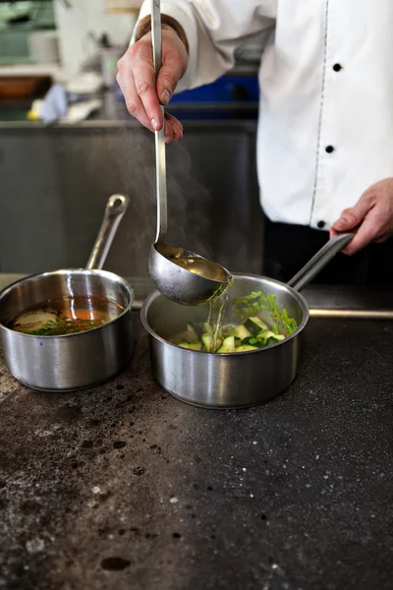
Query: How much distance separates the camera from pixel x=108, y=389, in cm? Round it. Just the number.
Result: 103
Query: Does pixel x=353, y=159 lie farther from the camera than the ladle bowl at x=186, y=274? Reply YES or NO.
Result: YES
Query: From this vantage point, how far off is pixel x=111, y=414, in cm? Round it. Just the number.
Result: 99
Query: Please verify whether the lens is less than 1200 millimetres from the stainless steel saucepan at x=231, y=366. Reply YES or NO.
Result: YES
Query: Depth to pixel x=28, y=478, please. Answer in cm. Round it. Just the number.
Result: 90
